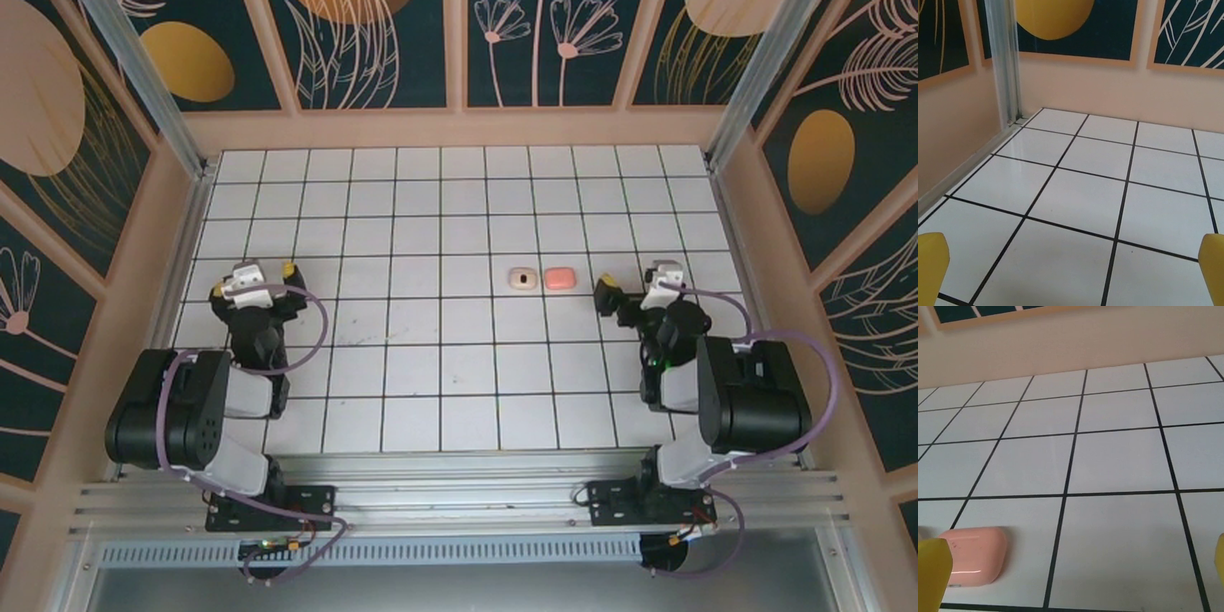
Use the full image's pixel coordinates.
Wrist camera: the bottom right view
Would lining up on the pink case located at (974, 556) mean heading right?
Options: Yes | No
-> No
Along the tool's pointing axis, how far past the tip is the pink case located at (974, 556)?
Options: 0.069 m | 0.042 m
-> 0.069 m
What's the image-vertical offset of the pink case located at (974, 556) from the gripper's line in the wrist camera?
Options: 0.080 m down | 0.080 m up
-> 0.080 m down
